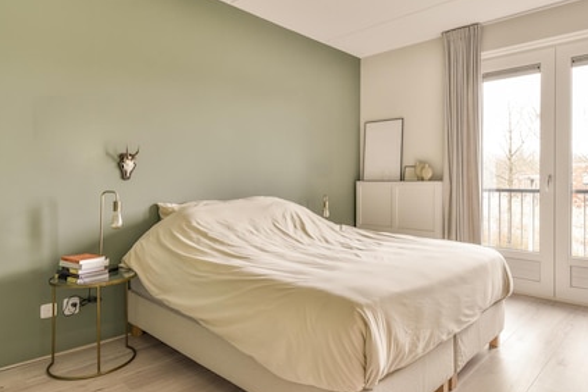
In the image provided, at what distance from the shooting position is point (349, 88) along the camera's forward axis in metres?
4.83

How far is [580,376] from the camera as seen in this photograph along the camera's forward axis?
219 centimetres

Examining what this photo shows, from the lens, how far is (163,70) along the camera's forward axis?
3147 mm

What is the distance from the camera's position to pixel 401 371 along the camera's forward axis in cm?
168

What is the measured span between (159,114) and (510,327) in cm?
321

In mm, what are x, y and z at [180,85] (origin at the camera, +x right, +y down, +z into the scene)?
(-930, -916, 3250)

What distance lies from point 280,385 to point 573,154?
130 inches

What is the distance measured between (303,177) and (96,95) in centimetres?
215

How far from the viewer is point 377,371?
144cm

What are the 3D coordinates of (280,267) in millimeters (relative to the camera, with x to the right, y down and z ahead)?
(-68, 383, 2114)

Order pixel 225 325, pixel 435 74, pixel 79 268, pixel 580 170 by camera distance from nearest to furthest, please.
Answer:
pixel 225 325, pixel 79 268, pixel 580 170, pixel 435 74

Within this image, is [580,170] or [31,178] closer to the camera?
[31,178]

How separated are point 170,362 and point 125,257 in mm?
781

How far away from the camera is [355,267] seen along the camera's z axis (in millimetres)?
2055

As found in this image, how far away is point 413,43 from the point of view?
14.3ft

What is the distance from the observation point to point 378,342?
4.76 ft

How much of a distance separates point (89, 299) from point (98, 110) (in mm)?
1321

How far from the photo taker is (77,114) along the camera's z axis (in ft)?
8.97

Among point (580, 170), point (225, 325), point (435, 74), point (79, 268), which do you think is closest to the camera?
point (225, 325)

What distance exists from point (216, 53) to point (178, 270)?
2012 mm

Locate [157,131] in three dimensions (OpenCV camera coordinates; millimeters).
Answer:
(-1062, -513, 3125)

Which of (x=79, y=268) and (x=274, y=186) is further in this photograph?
(x=274, y=186)

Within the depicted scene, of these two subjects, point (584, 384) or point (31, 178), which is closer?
point (584, 384)
